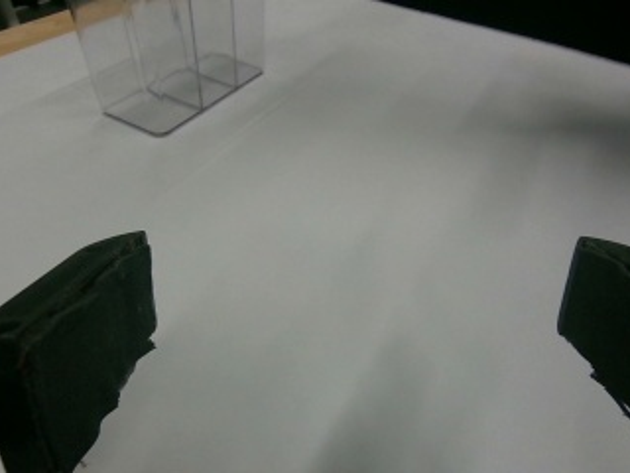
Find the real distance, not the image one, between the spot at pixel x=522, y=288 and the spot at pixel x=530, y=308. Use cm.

roughly 1.2 cm

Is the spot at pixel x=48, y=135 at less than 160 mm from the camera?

nope

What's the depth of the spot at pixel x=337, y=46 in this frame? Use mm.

roughly 413 mm

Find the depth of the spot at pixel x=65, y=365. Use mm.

roughly 61 mm

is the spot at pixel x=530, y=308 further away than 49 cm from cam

nope

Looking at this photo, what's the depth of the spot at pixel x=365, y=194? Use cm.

roughly 26.5 cm

